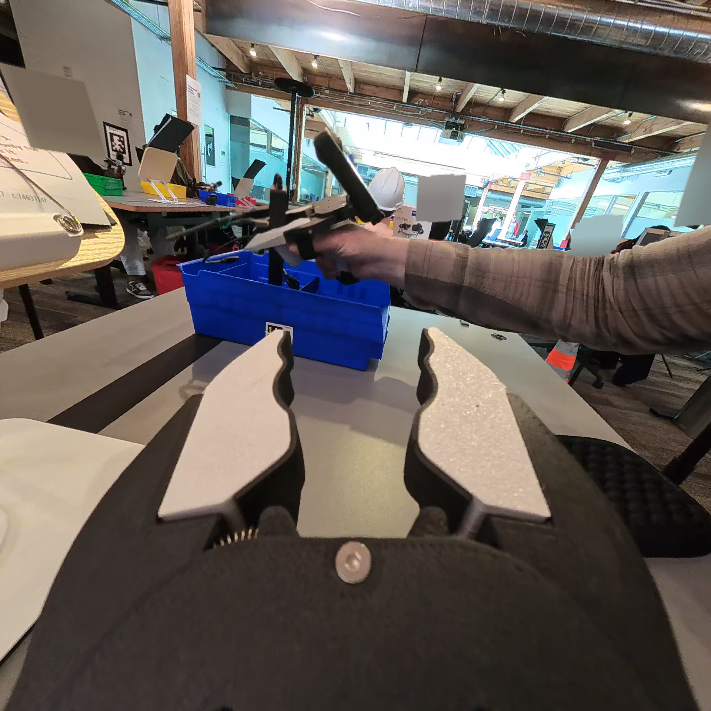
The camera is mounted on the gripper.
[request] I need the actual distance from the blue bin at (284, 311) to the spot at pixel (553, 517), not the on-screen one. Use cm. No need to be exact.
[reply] approx 38 cm
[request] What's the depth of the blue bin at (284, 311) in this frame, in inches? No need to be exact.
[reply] The blue bin at (284, 311) sits about 16 in away.
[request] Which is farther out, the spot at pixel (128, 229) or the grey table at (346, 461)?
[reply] The spot at pixel (128, 229) is further away.
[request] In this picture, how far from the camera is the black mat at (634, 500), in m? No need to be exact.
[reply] I'd say 0.27 m.
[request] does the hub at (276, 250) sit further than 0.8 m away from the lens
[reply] no
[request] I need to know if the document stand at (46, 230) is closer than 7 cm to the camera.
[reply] no
